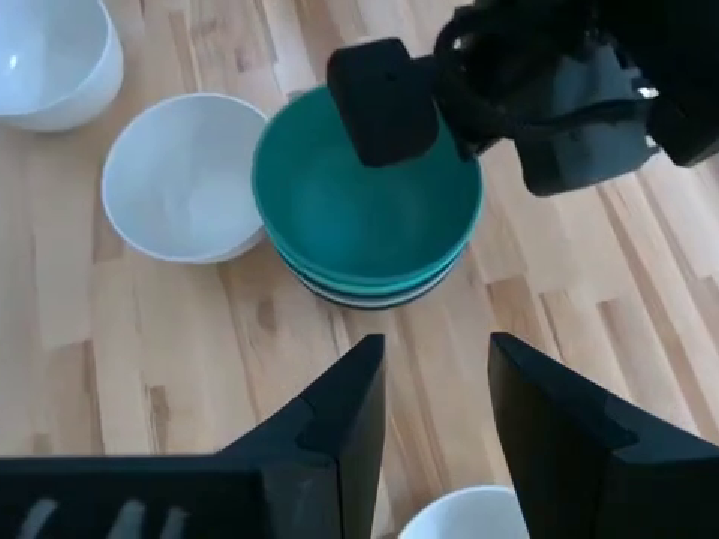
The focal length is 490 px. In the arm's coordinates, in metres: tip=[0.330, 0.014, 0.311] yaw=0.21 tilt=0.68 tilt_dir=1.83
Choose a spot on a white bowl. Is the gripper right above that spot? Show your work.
White bowl: at (176, 174)
Going straight down, the gripper lands at: (421, 411)
Gap right in the picture ≈ -0.216 m
Gap up in the picture ≈ 0.197 m
Picture right, in the arm's axes = (cos(yaw), sin(yaw)) = (cos(0.21), sin(0.21)) = (0.978, 0.208)
Picture up, in the arm's axes = (-sin(yaw), cos(yaw)) = (-0.208, 0.978)
Move = gap right × picture right + gap up × picture up = -0.216 × (0.978, 0.208) + 0.197 × (-0.208, 0.978) = (-0.252, 0.148) m
New position = tip + move = (0.330, 0.014) + (-0.252, 0.148) = (0.078, 0.162) m
Length of the move = √((-0.252)² + 0.148²) = 0.292 m
Lined up (within 0.02 m)? 0.292 ≥ 0.02, so no
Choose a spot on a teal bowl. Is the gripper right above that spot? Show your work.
Teal bowl: at (369, 226)
Going straight down, the gripper lands at: (421, 411)
Gap right in the picture ≈ -0.039 m
Gap up in the picture ≈ 0.126 m
Picture right, in the arm's axes = (cos(yaw), sin(yaw)) = (cos(0.21), sin(0.21)) = (0.978, 0.208)
Picture up, in the arm's axes = (-sin(yaw), cos(yaw)) = (-0.208, 0.978)
Move = gap right × picture right + gap up × picture up = -0.039 × (0.978, 0.208) + 0.126 × (-0.208, 0.978) = (-0.064, 0.115) m
New position = tip + move = (0.330, 0.014) + (-0.064, 0.115) = (0.266, 0.129) m
Length of the move = √((-0.064)² + 0.115²) = 0.132 m
Lined up (within 0.02 m)? 0.132 ≥ 0.02, so no
